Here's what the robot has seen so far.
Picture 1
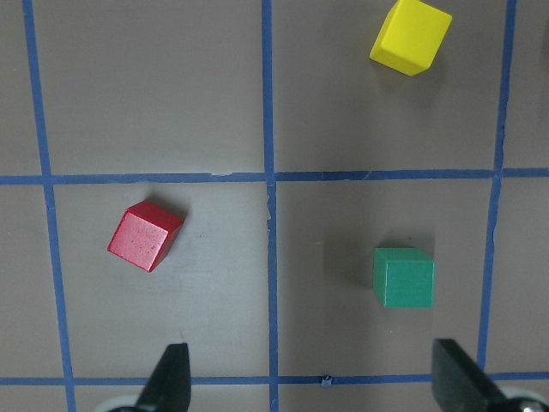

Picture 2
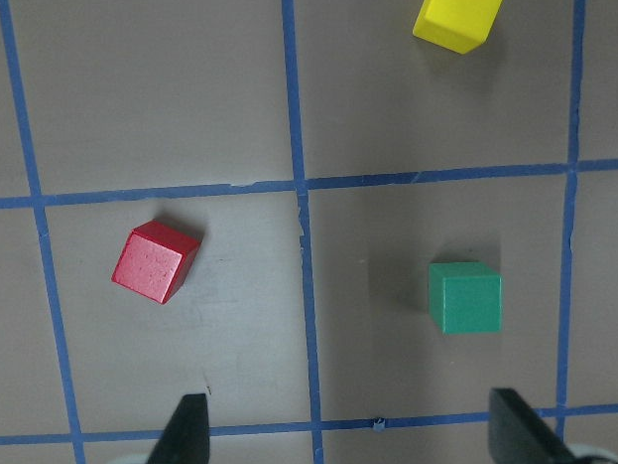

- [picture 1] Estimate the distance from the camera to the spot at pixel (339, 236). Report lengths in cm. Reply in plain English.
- The depth is 43.5 cm.
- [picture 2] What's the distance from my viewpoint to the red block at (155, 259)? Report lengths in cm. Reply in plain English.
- It's 37.4 cm away.
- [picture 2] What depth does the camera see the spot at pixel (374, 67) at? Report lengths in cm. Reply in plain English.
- Roughly 39.4 cm from the viewpoint.
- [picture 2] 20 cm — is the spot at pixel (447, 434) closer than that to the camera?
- no
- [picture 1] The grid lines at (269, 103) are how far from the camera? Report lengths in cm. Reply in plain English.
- I'd say 41.1 cm.
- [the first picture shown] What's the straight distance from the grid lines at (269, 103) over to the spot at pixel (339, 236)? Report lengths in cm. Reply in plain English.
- Just about 16.0 cm.
